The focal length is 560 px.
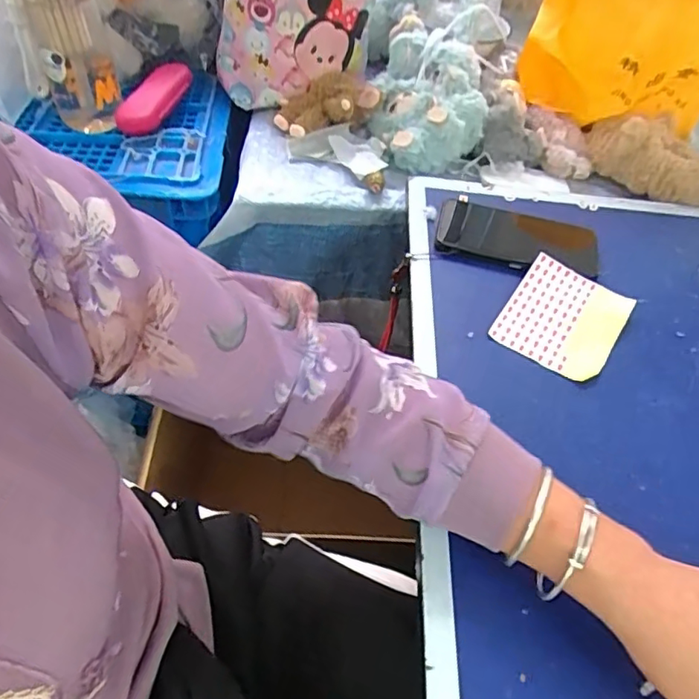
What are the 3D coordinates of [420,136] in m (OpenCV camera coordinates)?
(0.083, -0.249, 0.650)

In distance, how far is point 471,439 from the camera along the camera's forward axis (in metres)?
0.343

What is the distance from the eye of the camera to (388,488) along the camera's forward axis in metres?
0.361

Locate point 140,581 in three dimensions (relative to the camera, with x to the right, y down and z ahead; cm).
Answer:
(-12.8, 14.2, 34.1)

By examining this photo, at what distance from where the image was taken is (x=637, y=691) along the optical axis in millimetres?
332

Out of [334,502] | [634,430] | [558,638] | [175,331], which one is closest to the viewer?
[175,331]

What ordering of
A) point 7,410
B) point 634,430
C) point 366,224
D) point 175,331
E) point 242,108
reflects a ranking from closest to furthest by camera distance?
point 7,410 < point 175,331 < point 634,430 < point 366,224 < point 242,108

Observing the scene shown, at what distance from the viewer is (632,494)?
0.418 m

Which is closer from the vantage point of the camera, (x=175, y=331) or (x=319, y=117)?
(x=175, y=331)

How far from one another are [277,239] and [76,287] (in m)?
0.451

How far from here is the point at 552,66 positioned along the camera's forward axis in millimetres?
707

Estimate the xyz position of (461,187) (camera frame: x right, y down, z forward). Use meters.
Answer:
(0.128, -0.186, 0.637)

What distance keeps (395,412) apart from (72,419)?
7.24 inches

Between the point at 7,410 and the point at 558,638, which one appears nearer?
the point at 7,410

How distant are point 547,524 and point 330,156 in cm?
50.2

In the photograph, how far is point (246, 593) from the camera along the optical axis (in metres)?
0.432

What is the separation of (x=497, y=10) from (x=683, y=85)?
26.5cm

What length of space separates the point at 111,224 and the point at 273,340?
0.351 feet

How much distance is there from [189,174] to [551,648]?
577mm

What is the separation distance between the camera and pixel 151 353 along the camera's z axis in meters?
0.264

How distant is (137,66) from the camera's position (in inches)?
28.55

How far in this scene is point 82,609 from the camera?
0.260 meters
